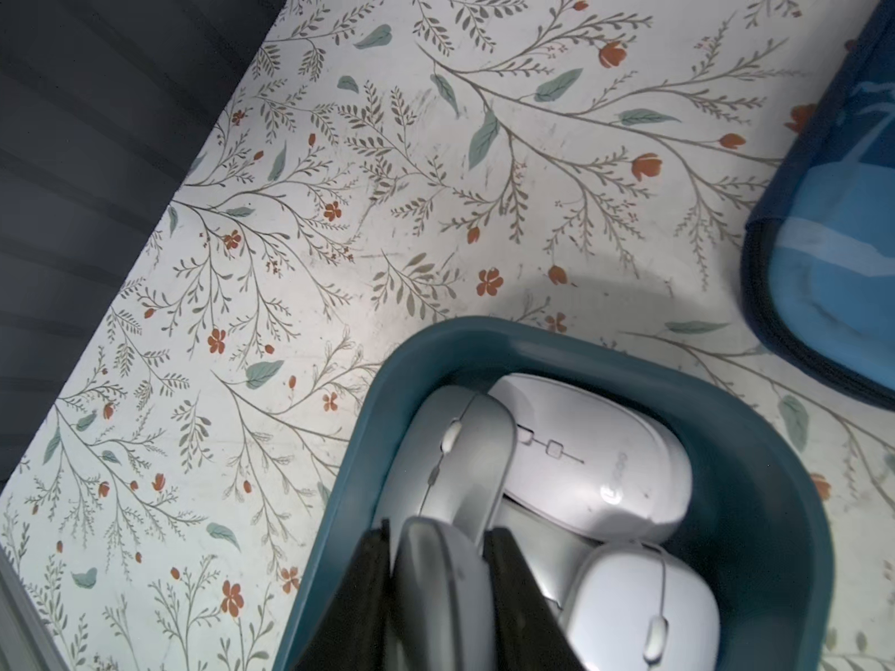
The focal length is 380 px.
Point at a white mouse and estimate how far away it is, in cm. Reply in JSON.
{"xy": [601, 473], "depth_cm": 16.0}
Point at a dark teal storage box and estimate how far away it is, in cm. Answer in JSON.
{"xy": [754, 537], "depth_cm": 13.6}
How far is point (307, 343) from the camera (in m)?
0.258
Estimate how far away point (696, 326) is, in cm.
18.9
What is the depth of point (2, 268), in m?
0.292
